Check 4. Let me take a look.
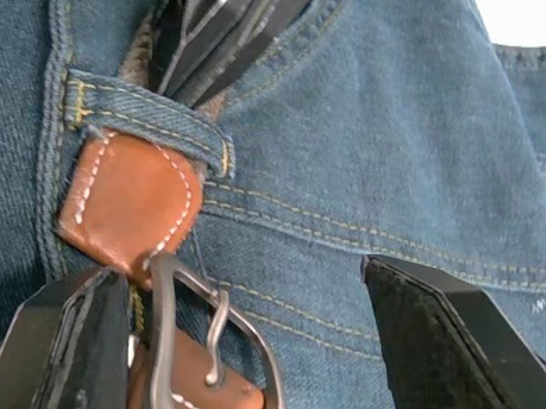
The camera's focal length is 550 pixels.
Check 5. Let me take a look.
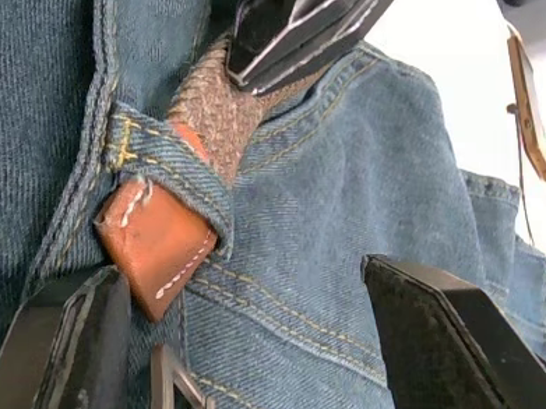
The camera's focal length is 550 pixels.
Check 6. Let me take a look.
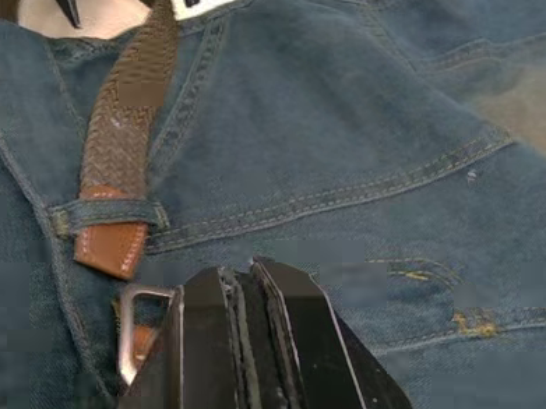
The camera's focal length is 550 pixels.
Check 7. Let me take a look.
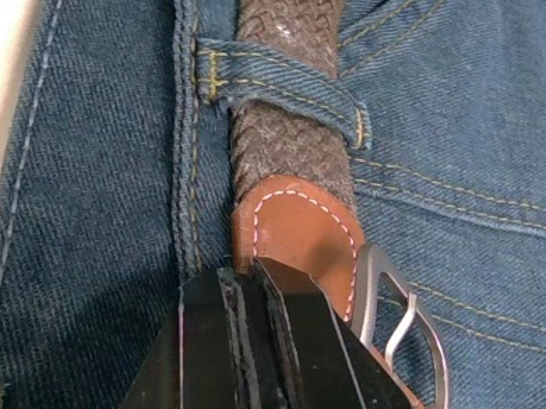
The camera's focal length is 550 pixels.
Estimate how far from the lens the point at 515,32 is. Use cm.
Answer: The point at 515,32 sits 19.4 centimetres from the camera.
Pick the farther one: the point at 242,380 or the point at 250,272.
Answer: Of the point at 242,380 and the point at 250,272, the one with the larger depth is the point at 250,272.
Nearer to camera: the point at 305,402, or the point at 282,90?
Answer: In the comparison between the point at 305,402 and the point at 282,90, the closer to the camera is the point at 305,402.
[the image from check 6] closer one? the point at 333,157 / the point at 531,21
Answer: Between the point at 531,21 and the point at 333,157, the nearer to the camera turns out to be the point at 333,157.
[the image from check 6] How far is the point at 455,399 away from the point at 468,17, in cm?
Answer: The estimated distance from the point at 468,17 to the point at 455,399 is 26.8 centimetres.
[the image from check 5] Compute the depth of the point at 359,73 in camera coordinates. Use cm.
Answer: Looking through the camera, the point at 359,73 is about 24.7 centimetres away.
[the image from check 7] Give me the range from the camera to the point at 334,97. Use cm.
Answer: From the lens, the point at 334,97 is about 12.5 centimetres away.
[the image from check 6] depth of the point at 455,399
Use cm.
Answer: The camera is separated from the point at 455,399 by 23.0 centimetres.
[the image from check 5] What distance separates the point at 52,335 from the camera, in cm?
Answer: The camera is separated from the point at 52,335 by 7.4 centimetres.
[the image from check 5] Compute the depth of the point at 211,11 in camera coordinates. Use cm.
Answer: The distance between the camera and the point at 211,11 comes out to 15.9 centimetres.
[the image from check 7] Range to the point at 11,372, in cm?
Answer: The estimated depth of the point at 11,372 from the camera is 8.2 centimetres.
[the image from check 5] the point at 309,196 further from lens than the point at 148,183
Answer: Yes.
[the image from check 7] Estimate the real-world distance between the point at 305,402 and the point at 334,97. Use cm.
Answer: The distance separating the point at 305,402 and the point at 334,97 is roughly 8.1 centimetres.
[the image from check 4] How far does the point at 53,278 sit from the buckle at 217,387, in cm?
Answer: The vector from the buckle at 217,387 to the point at 53,278 has a length of 4.0 centimetres.
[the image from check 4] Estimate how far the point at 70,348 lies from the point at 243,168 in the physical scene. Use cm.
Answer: The point at 243,168 and the point at 70,348 are 9.5 centimetres apart.
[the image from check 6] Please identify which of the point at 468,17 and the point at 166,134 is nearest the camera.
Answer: For the point at 468,17 versus the point at 166,134, closer to the camera is the point at 166,134.
